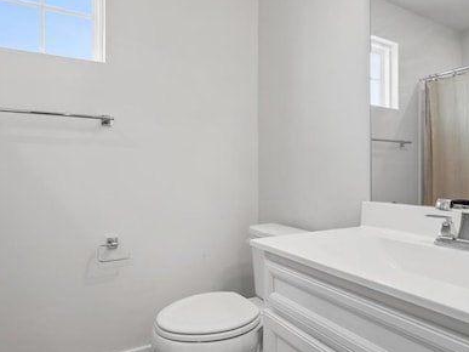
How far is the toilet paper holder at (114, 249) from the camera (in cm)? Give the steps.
Edges: (96, 253), (128, 253)
True size ≈ 15.8 cm
Apparent size = 128 - 96 = 32 px
Focal length ≈ 320 px
Depth = focal length * true size / apparent size = 320 * 15.8 / 32 = 158.0 cm
